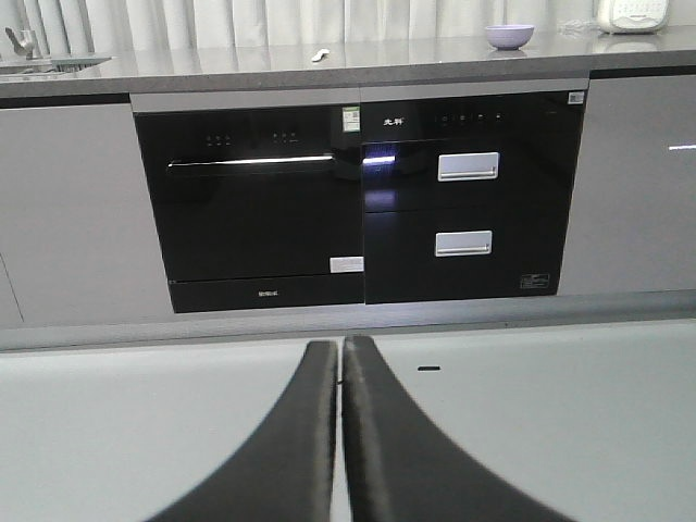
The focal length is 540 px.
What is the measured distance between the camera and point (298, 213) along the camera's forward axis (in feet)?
4.980

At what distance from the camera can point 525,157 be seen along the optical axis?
1.464 meters

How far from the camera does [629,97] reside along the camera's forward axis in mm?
1391

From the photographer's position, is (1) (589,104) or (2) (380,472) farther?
(1) (589,104)

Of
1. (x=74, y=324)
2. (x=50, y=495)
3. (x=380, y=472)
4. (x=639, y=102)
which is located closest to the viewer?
(x=380, y=472)

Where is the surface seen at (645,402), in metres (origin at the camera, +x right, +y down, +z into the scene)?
(0.782, 0.412, 1.369)

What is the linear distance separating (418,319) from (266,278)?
489 millimetres

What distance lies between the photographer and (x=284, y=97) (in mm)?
1380

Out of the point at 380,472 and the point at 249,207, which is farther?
the point at 249,207

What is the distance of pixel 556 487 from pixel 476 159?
807mm

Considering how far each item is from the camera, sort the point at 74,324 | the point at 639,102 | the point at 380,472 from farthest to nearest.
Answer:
the point at 74,324 → the point at 639,102 → the point at 380,472

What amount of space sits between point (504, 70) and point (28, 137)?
121.3 centimetres

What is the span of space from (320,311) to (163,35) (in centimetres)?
114.2

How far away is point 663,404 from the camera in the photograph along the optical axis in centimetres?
136.1

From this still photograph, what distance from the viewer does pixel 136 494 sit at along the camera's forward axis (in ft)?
3.877

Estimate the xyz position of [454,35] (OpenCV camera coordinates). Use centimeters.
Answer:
(42.5, -71.8, 191.9)

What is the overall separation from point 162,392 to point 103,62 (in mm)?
977

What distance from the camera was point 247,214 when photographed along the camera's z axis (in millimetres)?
1514

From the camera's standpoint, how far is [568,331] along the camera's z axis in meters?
1.663

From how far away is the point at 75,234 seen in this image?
1.523m

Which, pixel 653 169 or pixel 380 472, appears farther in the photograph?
pixel 653 169

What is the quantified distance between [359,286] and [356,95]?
22.46 inches

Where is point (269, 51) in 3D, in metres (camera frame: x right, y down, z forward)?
(-0.203, -0.588, 1.709)
